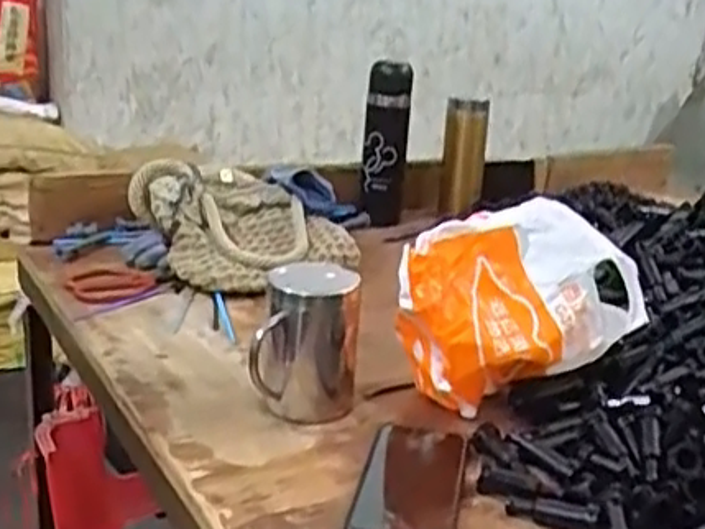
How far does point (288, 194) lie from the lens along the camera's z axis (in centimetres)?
117.6

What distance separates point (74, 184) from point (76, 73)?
4.772 ft

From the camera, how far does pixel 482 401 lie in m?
0.825

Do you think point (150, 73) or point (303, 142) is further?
point (303, 142)

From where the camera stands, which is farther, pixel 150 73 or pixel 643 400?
pixel 150 73

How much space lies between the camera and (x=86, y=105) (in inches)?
102.38

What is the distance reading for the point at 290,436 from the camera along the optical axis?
0.762m

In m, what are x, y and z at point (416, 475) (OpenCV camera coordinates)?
(0.056, 0.184, 0.811)

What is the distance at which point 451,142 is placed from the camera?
1338mm

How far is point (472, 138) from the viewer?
132.4 centimetres

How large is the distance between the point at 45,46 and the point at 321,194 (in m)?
1.560

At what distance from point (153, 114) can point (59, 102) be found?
0.294m

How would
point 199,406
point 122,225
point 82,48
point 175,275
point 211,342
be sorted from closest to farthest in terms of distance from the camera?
point 199,406
point 211,342
point 175,275
point 122,225
point 82,48

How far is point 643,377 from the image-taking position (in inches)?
31.31

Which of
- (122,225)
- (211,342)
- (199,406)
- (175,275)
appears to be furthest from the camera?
(122,225)

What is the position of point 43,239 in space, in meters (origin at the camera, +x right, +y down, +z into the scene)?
(-0.387, -0.032, 1.167)

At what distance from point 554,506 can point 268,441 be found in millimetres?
233

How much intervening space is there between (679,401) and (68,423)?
0.740 metres

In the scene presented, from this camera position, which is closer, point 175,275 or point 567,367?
point 567,367

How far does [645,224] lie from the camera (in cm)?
114.9

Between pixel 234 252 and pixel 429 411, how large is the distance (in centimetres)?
34.8

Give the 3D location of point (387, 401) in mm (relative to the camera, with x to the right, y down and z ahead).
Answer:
(31, 122, 827)

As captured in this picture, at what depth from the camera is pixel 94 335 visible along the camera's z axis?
92.2cm
